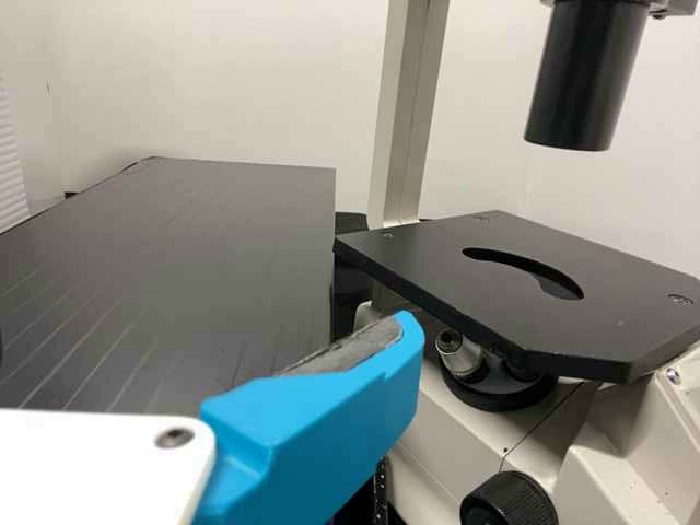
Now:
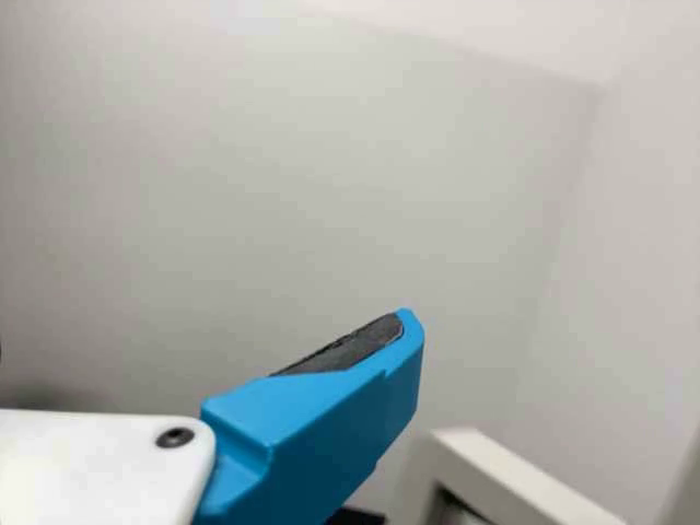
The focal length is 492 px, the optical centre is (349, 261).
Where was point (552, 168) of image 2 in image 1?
out of view
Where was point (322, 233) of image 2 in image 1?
out of view
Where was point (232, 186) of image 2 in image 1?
out of view
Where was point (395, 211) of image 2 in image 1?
out of view
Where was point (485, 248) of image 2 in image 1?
out of view
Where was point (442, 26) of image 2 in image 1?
out of view
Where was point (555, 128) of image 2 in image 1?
out of view
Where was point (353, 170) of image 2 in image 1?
out of view
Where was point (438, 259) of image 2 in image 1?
out of view
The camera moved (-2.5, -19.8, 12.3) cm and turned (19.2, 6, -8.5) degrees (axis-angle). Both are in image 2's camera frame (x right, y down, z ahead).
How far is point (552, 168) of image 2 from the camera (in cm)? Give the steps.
In image 1: out of view, so can't triangulate
Estimated depth: about 77.1 cm
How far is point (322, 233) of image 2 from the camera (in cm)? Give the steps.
In image 1: out of view, so can't triangulate
Estimated depth: about 75.7 cm
